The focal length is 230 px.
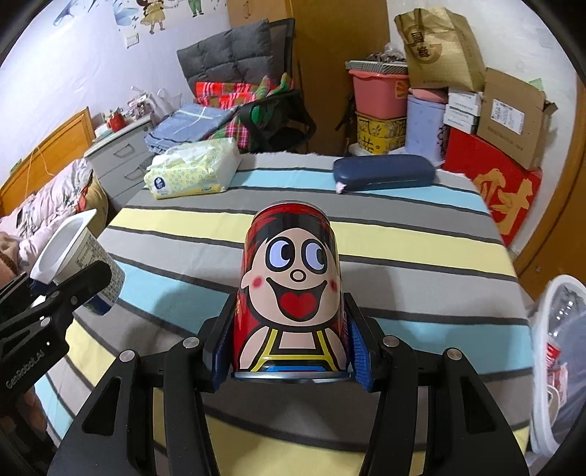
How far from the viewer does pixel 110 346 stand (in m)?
0.153

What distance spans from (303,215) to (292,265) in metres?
0.029

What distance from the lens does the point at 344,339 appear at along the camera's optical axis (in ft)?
0.266

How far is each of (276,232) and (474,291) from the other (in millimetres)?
190

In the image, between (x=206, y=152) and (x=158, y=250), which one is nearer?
(x=158, y=250)

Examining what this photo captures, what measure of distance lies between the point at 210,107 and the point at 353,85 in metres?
0.600

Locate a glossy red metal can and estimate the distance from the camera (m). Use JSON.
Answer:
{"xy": [289, 293], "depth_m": 0.081}

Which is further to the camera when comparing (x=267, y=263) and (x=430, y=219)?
(x=430, y=219)

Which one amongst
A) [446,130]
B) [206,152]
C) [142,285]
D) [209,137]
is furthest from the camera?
[446,130]

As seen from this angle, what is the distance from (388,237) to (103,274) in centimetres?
24.5

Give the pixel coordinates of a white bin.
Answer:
(556, 366)

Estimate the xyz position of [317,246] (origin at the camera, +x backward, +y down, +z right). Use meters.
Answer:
(-0.097, 0.002, 0.013)

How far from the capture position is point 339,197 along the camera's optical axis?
26.2 centimetres

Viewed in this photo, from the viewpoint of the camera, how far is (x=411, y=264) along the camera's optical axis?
0.602 feet

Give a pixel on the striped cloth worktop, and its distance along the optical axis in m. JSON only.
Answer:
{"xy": [403, 238], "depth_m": 0.205}

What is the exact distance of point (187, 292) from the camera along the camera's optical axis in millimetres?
193

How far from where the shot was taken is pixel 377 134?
2.712 ft

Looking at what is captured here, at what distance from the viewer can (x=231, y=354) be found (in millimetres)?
82

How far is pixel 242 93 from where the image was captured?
648 mm

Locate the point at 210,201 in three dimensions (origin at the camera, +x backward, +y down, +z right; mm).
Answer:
(-291, -55, -104)
